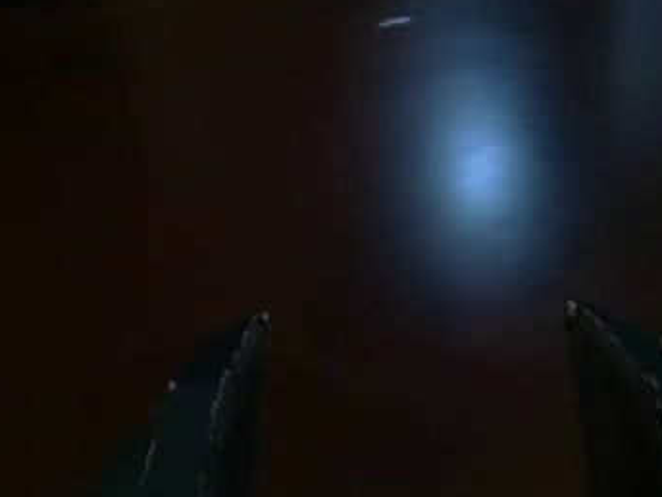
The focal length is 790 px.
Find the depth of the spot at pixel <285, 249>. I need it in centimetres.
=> Approximately 33.5 cm.
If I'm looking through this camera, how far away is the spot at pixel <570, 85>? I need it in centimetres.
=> Approximately 39.6 cm.
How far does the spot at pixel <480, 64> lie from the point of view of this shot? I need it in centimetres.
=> Approximately 42.8 cm.
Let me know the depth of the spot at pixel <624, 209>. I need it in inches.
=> Approximately 12.5 in.
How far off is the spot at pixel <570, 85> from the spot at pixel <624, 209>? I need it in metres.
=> Approximately 0.103 m.
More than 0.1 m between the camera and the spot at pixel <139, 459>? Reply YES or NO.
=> NO.
